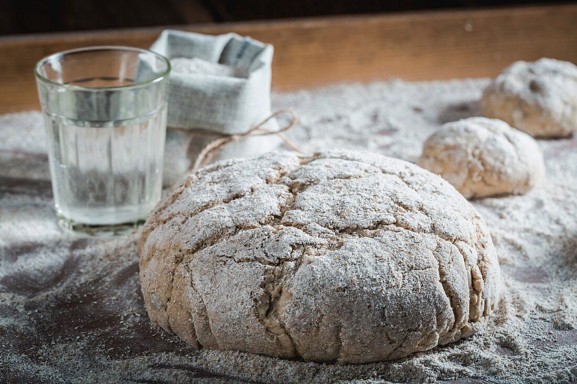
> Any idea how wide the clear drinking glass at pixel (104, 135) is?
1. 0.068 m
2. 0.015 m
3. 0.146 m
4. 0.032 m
1
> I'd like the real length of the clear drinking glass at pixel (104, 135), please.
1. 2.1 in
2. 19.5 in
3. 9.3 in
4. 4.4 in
4
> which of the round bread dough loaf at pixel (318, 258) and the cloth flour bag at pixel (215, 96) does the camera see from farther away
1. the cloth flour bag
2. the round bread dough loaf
1
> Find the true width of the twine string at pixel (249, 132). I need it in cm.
0.3 cm.
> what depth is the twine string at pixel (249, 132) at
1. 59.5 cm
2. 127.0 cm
1
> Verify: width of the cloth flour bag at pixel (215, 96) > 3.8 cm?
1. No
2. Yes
2
